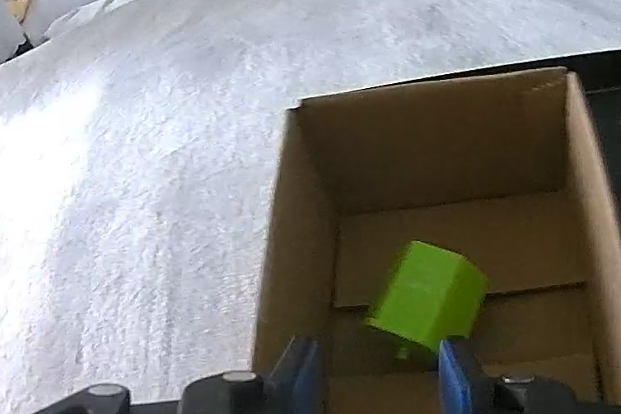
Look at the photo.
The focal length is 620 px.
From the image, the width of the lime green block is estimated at 0.045 m.
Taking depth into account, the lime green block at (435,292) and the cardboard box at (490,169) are 0.092 m apart.
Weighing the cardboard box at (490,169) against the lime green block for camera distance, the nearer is the lime green block.
